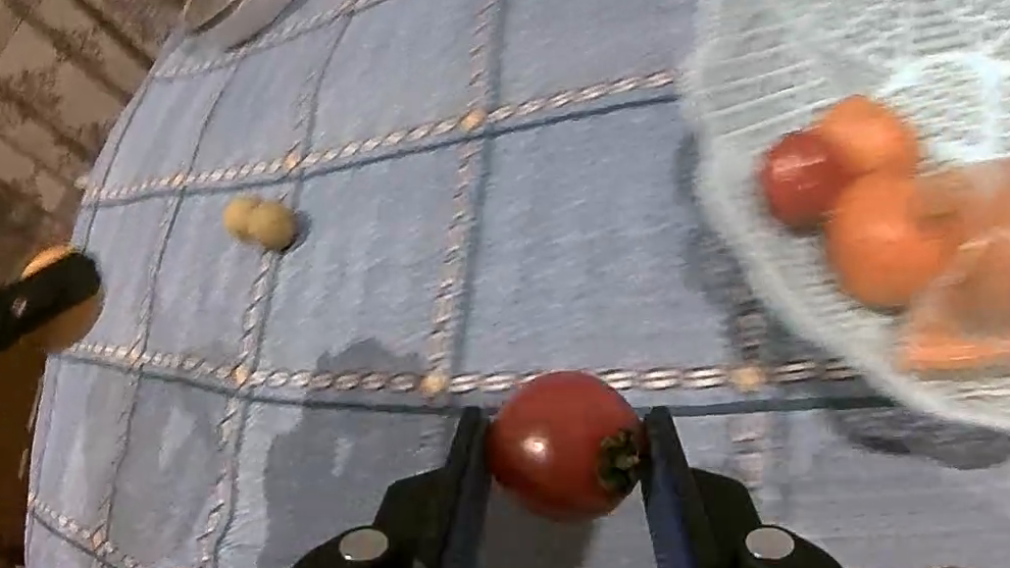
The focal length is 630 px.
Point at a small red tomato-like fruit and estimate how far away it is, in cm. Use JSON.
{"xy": [563, 457], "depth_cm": 10.6}
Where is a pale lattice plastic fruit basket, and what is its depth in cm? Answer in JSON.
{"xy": [966, 11], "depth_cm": 20.6}
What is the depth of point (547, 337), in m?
0.240
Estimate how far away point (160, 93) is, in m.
0.464
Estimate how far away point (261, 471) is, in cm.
26.9
